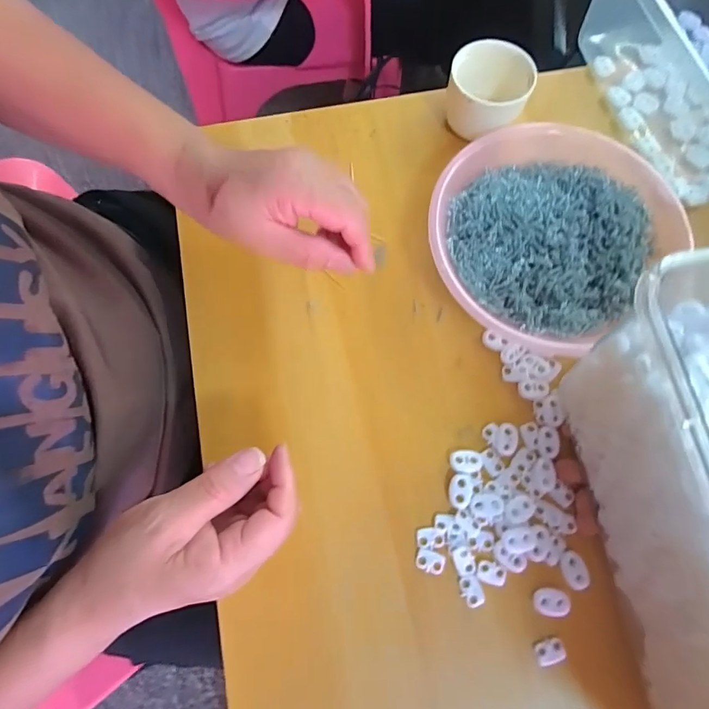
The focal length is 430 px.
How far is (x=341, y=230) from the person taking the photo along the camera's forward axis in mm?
256

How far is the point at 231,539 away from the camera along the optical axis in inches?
8.70

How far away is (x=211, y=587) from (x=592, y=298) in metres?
0.317

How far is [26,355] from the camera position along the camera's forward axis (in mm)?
211

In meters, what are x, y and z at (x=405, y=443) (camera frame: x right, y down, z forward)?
(0.037, 0.065, 0.318)

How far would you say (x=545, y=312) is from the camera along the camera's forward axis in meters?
0.324

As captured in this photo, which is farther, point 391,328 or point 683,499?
point 391,328

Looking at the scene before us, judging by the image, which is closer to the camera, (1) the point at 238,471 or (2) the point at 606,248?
(1) the point at 238,471

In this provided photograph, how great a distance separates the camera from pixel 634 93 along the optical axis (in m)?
0.401

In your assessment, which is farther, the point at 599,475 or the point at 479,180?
the point at 479,180

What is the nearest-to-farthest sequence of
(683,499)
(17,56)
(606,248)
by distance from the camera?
1. (683,499)
2. (17,56)
3. (606,248)

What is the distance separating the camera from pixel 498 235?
335 mm

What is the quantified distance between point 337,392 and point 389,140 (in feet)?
0.763

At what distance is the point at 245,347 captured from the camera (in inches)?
13.25

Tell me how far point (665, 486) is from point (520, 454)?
0.345ft

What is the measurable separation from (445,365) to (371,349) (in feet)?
0.186

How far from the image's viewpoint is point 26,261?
0.705 feet

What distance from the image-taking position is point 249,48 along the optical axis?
663mm

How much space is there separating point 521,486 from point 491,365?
0.088m

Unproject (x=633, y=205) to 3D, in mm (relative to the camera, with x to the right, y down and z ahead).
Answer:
(216, -116, 337)

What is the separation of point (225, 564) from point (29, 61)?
0.292 metres

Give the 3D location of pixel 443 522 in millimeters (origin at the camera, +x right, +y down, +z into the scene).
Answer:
(60, 112, 290)

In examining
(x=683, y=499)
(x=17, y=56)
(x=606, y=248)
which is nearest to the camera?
(x=683, y=499)
